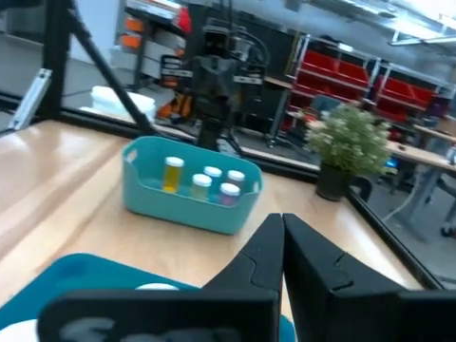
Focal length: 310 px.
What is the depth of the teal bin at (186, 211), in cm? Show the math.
Real size ≈ 18.1 cm
Opposite edges: (122, 169), (255, 201)
Size in pixels = sqrt((255 - 122)^2 + (201 - 169)^2) = 137 px
Depth = focal length * real size / size in pixels = 310 * 18.1 / 137 = 41.0 cm
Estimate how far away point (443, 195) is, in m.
3.889
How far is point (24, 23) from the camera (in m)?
4.774
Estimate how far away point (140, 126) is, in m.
0.712
